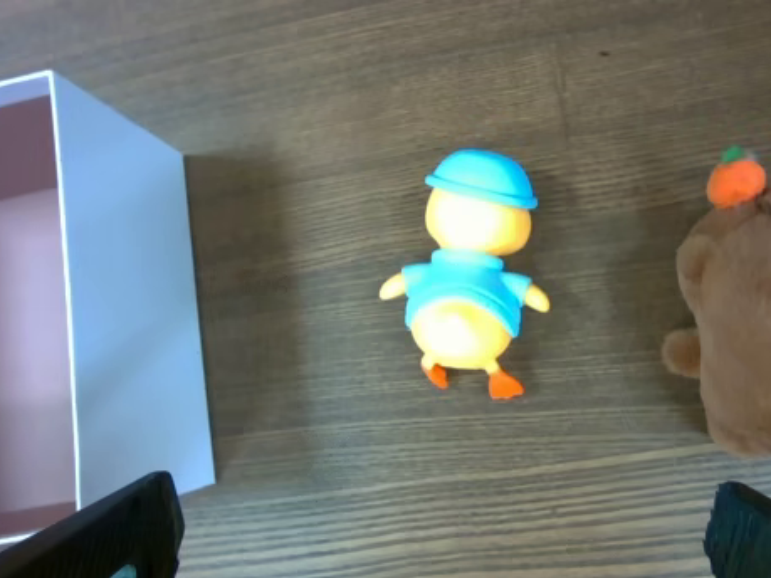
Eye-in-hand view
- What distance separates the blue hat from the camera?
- About 24.7 cm.
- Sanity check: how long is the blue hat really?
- About 4.3 cm.
